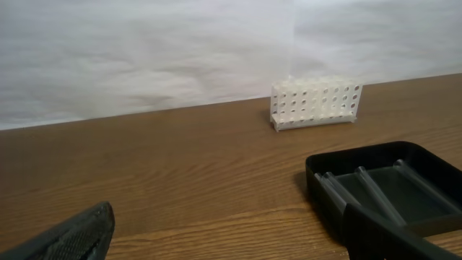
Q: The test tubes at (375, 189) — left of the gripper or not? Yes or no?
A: no
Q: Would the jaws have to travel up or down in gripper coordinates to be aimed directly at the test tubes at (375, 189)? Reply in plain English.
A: Go down.
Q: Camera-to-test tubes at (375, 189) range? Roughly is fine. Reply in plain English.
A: About 332 mm from the camera.
